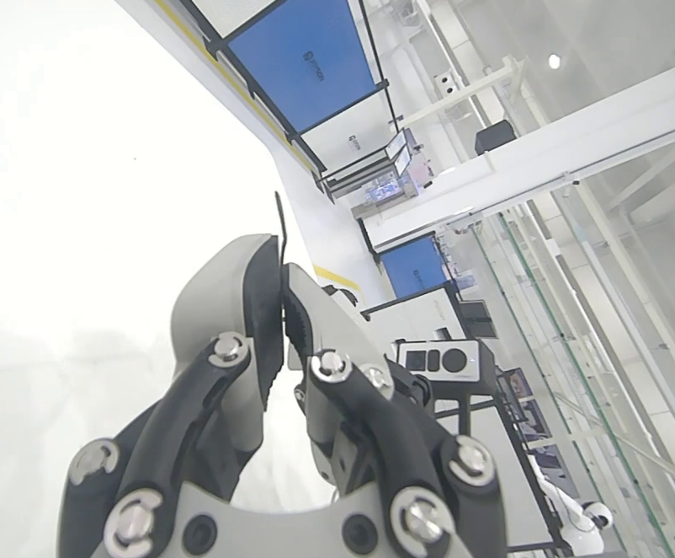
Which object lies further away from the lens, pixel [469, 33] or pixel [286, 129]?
Pixel [469, 33]

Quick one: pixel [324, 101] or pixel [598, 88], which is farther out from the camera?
Pixel [598, 88]

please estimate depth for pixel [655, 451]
~4.67 m

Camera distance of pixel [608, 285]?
~4.61 m

